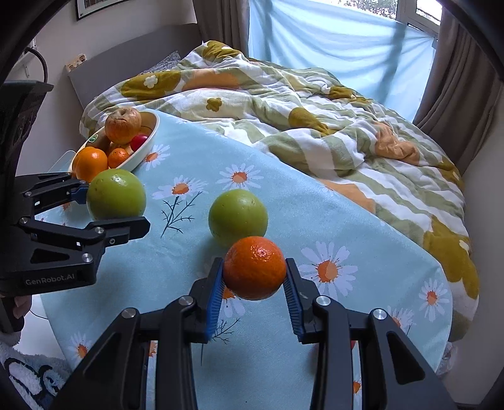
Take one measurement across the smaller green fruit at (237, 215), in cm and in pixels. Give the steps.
Actual size ≈ 5.1 cm
Opposite edges: (209, 225), (265, 207)
Apparent size = √((265 − 209)² + (225 − 207)²) = 59 px
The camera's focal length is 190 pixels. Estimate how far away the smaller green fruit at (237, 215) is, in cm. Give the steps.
Distance from the camera = focal length × actual size / apparent size = 190 × 5.1 / 59 = 16.4 cm
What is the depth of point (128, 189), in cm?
12.3
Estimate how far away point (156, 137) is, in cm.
29.4
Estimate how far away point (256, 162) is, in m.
0.249
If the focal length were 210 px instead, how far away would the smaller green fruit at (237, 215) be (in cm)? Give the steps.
Distance from the camera = focal length × actual size / apparent size = 210 × 5.1 / 59 = 18.2 cm
